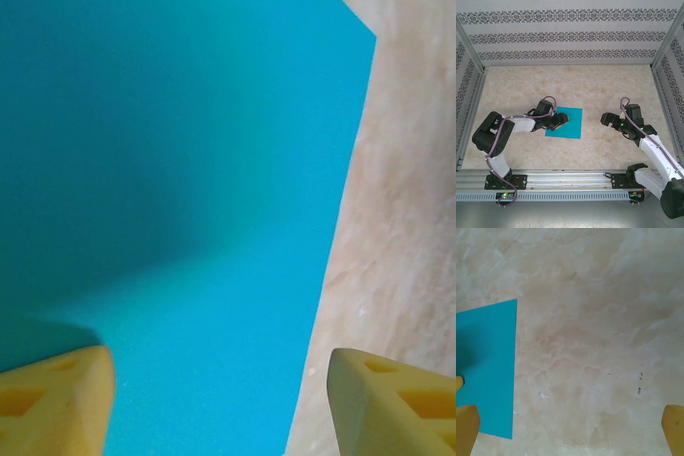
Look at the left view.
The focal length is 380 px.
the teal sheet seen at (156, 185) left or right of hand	Left.
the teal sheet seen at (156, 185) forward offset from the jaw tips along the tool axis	2 cm.
